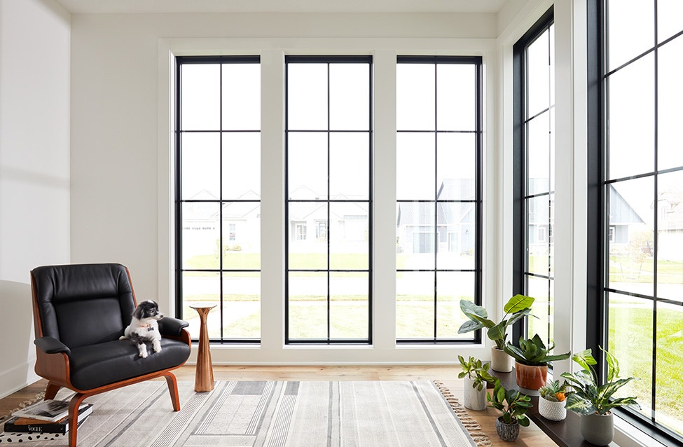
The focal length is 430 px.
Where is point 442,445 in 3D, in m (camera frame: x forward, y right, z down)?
(2.33, 0.54, 1.20)

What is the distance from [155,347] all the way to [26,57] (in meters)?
2.40

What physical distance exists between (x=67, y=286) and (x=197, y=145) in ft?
5.21

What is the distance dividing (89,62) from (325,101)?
205 centimetres

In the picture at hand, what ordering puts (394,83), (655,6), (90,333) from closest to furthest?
(655,6), (90,333), (394,83)

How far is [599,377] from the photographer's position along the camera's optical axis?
8.17 ft

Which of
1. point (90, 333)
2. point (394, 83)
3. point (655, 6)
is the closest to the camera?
point (655, 6)

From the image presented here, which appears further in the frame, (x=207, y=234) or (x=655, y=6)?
(x=207, y=234)

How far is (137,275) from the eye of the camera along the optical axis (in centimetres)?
374

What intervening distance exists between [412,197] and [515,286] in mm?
1128

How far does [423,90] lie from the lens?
3840 millimetres

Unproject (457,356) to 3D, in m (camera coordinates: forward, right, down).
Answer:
(3.74, 1.00, 1.15)

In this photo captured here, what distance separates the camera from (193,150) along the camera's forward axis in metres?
3.86

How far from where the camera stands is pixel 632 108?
222 centimetres

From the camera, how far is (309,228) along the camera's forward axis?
384 centimetres

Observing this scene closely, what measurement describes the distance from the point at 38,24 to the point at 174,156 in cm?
136

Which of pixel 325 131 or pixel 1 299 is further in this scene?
pixel 325 131

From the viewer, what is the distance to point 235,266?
3.83 metres

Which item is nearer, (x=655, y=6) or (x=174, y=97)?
(x=655, y=6)

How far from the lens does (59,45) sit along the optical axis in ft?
11.7

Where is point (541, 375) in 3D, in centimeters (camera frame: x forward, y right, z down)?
(249, 115, 87)

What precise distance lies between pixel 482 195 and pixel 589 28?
62.0 inches

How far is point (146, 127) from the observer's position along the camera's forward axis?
12.2 ft
